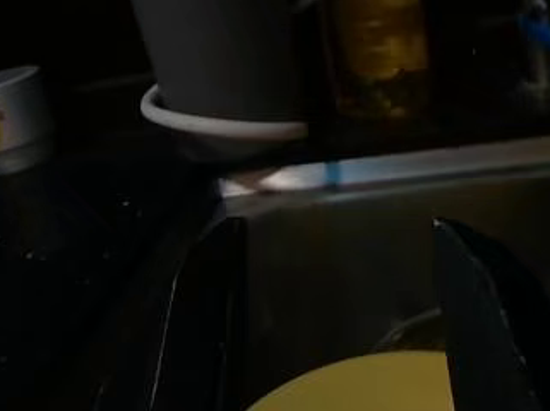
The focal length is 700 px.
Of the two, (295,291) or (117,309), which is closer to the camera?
(117,309)

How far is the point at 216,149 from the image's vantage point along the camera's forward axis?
51.6 centimetres

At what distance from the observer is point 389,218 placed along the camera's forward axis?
496mm

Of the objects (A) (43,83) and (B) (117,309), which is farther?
(A) (43,83)

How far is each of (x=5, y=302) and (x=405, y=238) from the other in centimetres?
26.4

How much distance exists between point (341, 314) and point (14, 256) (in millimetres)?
227

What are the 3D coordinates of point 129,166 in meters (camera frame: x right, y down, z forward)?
(-0.119, -0.033, 0.571)

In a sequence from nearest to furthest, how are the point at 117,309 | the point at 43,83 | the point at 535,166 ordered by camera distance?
the point at 117,309 → the point at 535,166 → the point at 43,83

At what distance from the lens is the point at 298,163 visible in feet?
1.721

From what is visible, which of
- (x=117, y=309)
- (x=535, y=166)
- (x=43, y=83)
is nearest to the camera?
(x=117, y=309)

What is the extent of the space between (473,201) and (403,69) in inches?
4.76

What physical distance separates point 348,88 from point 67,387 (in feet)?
1.060

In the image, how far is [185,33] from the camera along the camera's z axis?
1.595 ft

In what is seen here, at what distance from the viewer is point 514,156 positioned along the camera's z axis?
18.91 inches

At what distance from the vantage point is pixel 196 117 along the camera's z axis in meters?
0.481

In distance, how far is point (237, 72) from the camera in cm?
49.7

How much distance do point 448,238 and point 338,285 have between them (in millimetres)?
407

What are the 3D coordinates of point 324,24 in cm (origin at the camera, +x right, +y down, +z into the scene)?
(3.9, -14.1, 53.3)

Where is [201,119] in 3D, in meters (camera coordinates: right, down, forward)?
(-0.050, -0.060, 0.478)

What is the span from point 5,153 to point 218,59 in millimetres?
231

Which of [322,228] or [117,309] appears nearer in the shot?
[117,309]

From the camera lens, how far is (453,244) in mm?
102

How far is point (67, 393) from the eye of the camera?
13.14 inches
